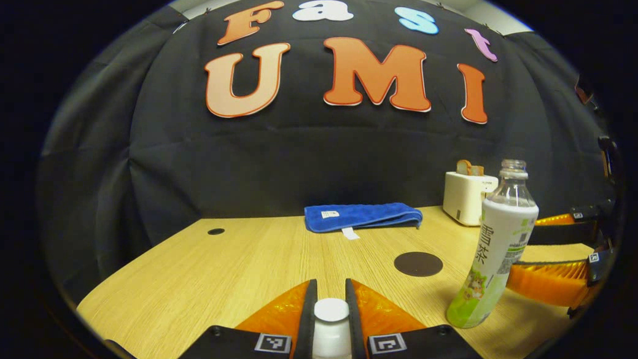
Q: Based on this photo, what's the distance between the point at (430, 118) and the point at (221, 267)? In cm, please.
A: approx. 76.1cm
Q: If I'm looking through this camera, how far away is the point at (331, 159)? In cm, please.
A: approx. 62.9cm
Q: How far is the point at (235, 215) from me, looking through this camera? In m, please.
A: approx. 0.672m
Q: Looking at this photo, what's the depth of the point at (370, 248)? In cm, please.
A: approx. 40.8cm
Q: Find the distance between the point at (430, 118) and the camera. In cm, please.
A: approx. 55.7cm
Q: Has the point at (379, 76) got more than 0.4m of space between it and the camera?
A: yes
